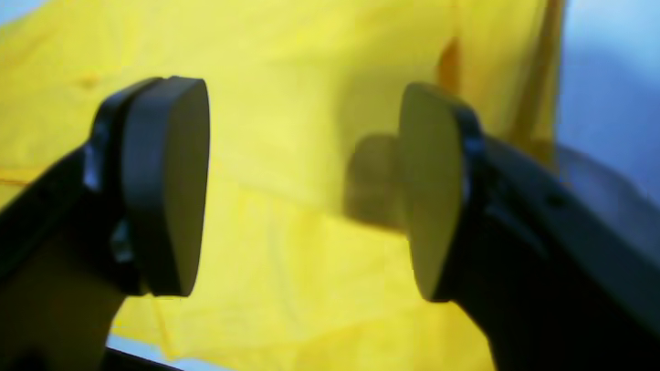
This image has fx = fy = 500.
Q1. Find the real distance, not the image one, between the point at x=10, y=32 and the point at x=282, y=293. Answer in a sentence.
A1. The Euclidean distance from the point at x=10, y=32 to the point at x=282, y=293 measures 28.0 centimeters.

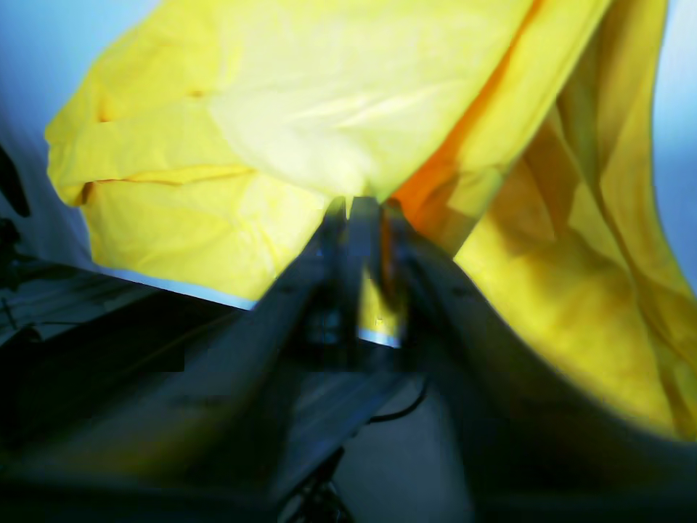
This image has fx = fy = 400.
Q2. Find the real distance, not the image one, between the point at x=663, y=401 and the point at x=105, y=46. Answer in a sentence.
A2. The Euclidean distance from the point at x=663, y=401 to the point at x=105, y=46 measures 51.5 centimeters.

